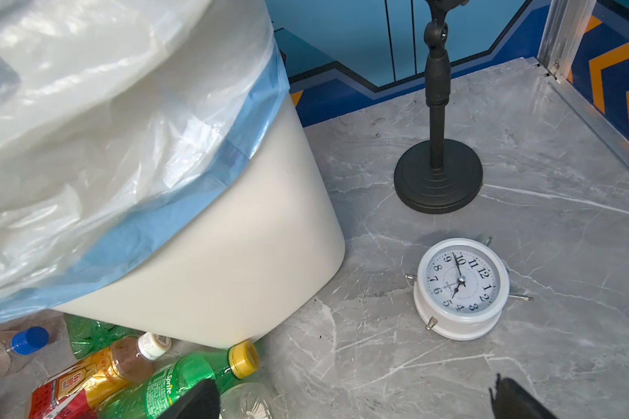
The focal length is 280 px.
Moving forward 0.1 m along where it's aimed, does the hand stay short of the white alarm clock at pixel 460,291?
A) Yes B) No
A

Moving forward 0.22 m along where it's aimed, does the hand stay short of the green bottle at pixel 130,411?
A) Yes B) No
B

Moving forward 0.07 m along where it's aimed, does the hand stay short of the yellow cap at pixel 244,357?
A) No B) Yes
B

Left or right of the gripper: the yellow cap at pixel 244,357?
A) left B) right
A

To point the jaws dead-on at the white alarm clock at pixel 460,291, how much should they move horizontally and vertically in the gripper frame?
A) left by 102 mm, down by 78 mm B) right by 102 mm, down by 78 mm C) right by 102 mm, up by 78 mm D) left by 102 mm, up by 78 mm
B

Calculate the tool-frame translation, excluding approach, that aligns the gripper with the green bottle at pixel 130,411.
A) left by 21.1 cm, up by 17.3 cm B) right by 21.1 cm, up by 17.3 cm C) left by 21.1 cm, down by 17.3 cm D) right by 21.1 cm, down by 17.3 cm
C

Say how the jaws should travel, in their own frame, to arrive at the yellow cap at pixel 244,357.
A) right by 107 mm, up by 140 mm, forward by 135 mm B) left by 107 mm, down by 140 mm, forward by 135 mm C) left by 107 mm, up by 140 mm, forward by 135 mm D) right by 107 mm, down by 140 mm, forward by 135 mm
B

